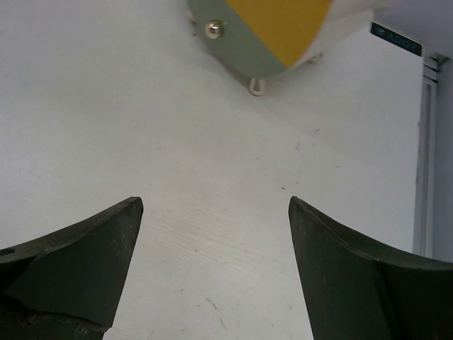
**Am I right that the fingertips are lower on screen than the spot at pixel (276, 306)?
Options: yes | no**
no

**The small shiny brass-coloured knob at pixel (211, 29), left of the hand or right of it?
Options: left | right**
left

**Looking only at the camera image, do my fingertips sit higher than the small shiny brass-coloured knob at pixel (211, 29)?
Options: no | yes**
no

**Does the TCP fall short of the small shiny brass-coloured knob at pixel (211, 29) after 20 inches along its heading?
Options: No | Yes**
No

